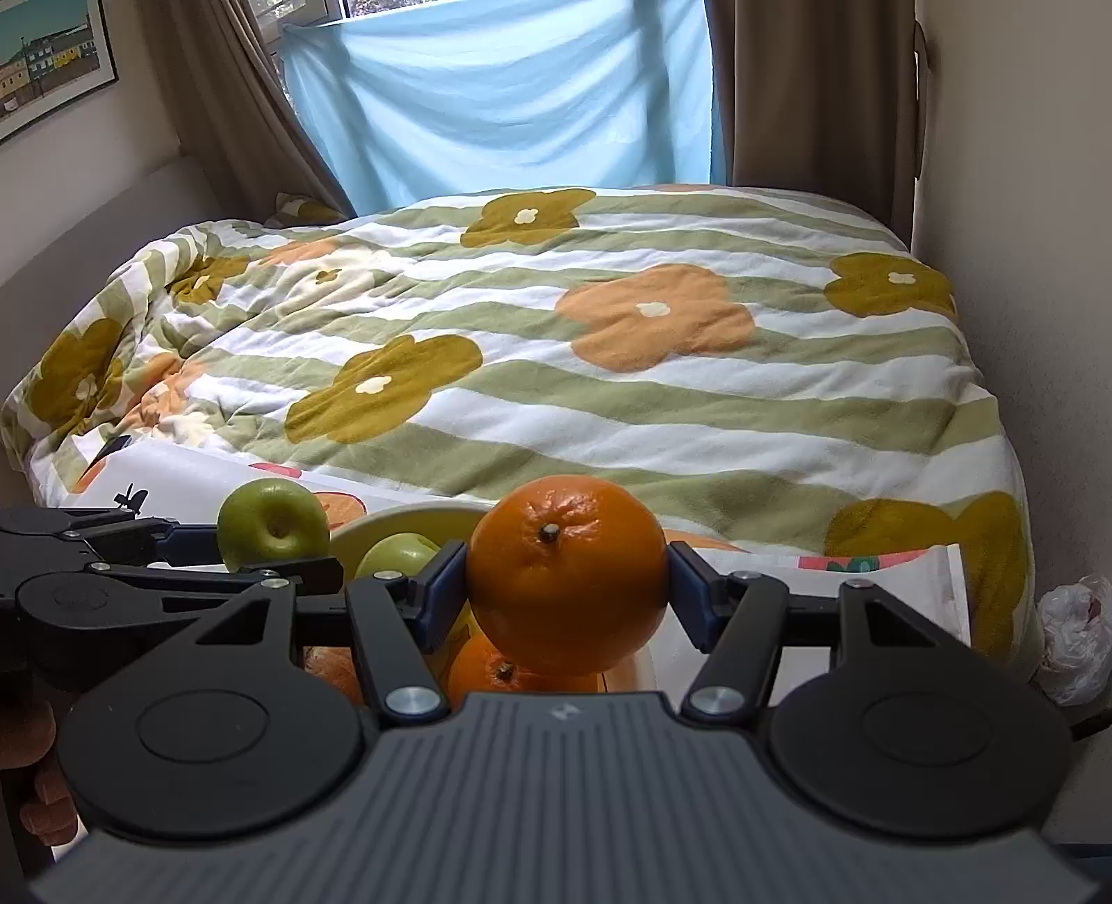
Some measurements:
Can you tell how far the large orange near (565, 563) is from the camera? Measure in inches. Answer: 4
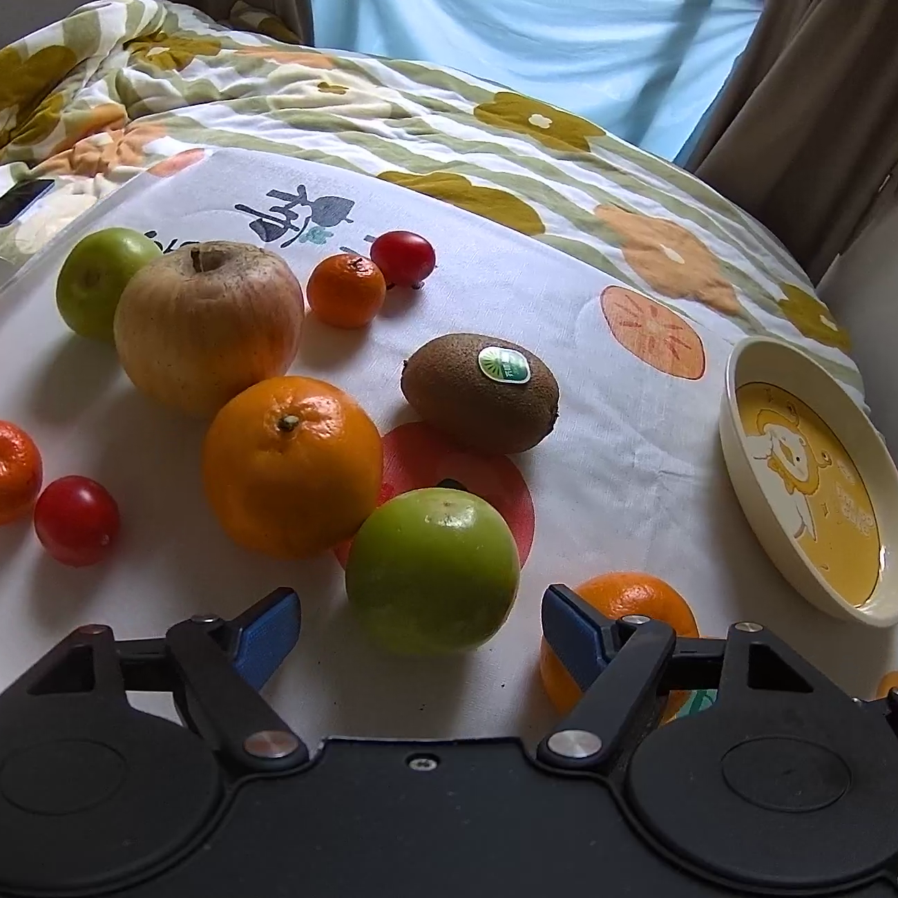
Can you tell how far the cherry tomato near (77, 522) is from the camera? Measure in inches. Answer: 6
